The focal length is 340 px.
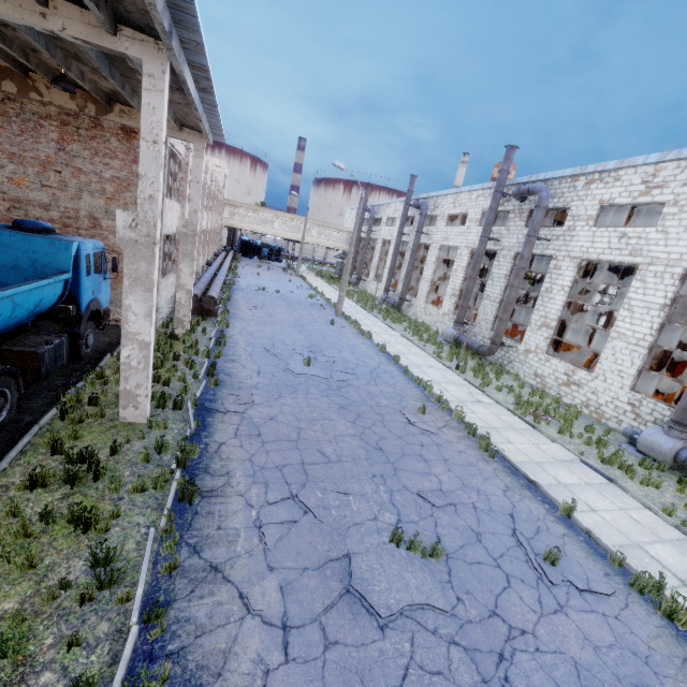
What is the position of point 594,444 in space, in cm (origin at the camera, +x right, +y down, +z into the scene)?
(933, 378, 1279)

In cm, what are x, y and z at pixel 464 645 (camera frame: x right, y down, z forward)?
(175, 437, 496)

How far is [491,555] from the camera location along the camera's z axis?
6680 millimetres

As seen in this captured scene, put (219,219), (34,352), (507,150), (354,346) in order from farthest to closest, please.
(219,219), (507,150), (354,346), (34,352)

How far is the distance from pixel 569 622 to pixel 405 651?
9.97ft

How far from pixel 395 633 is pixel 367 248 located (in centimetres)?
4261

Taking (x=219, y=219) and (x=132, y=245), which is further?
(x=219, y=219)

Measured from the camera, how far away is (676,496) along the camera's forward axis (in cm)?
1037

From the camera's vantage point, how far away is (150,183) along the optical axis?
6.97 metres

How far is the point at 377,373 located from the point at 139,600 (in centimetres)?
1196

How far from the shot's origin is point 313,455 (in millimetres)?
8602

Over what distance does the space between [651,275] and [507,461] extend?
10.8m

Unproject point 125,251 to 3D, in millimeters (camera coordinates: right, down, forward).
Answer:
(-4598, -1932, 7230)

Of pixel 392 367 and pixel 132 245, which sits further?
pixel 392 367

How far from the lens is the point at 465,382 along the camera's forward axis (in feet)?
55.2

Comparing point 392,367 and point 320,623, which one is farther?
point 392,367

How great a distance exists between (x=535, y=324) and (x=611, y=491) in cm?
1127

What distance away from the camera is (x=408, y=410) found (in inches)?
483

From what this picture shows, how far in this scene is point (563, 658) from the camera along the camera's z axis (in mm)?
5078

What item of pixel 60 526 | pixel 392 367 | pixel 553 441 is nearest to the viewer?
pixel 60 526

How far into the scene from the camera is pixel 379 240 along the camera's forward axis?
4266cm

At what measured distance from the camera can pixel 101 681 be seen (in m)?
3.79

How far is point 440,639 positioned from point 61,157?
1769 centimetres
